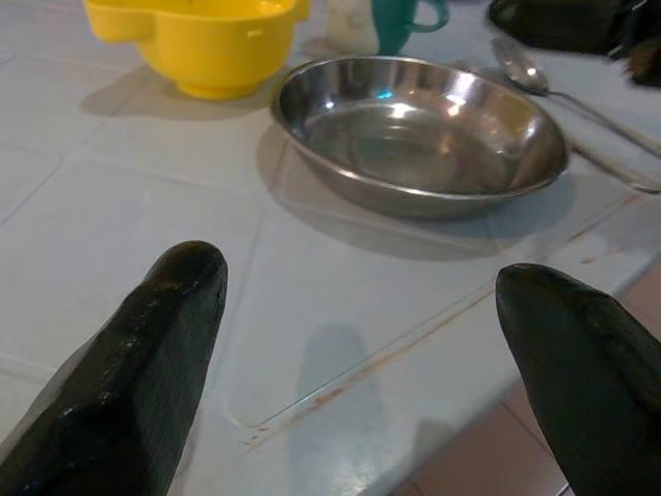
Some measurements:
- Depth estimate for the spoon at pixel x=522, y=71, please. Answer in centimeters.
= 34.9
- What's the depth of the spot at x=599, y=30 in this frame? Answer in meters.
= 0.192
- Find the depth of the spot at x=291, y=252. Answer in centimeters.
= 18.9
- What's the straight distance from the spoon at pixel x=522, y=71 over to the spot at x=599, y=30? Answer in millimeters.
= 168
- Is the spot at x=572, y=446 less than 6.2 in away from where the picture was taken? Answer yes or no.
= yes
